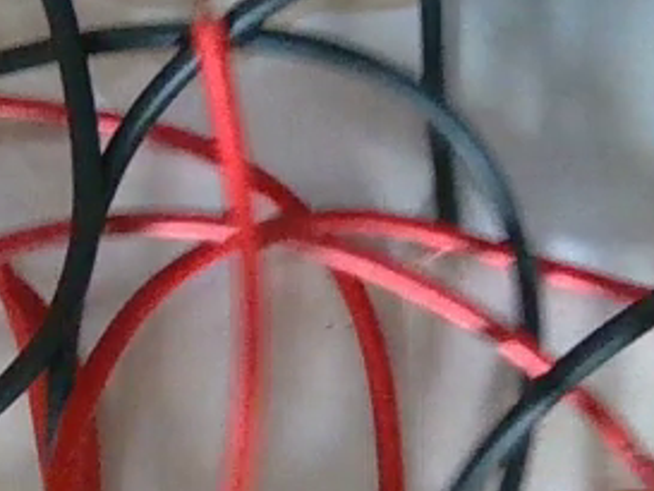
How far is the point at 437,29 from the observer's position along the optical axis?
0.442 feet

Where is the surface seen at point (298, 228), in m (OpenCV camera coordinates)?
(-0.004, -0.002, 0.124)

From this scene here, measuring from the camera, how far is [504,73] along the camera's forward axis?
13.5 centimetres

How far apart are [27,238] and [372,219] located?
0.045m

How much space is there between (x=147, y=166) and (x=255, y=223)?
1.8 cm

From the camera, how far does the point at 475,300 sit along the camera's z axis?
127 mm

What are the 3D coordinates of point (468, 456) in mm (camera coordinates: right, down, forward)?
(18, 27, 122)

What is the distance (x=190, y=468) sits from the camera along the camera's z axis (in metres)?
0.120

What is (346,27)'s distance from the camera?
13.6 cm

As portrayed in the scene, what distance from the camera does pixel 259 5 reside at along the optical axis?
0.131m

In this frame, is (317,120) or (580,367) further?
(317,120)

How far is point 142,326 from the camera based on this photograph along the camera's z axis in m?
0.123

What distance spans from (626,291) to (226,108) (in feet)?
0.192

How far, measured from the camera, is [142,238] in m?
0.126

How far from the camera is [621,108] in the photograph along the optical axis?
0.443 ft

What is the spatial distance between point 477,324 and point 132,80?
58mm

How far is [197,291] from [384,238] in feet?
0.085

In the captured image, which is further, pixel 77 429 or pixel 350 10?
pixel 350 10

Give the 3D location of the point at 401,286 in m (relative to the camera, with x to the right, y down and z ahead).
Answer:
(0.009, 0.005, 0.122)
